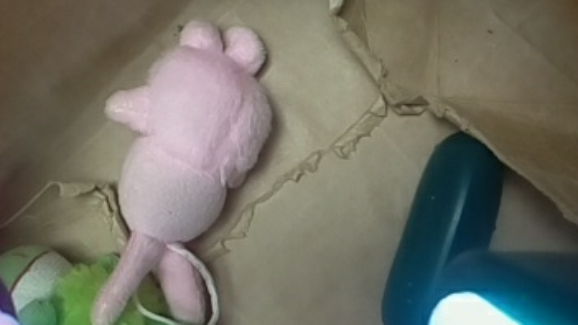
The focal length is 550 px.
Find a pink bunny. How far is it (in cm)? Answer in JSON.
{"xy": [198, 116], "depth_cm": 17.1}
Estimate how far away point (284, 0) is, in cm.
20.4
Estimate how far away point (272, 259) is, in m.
0.192
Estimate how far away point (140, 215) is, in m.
0.171
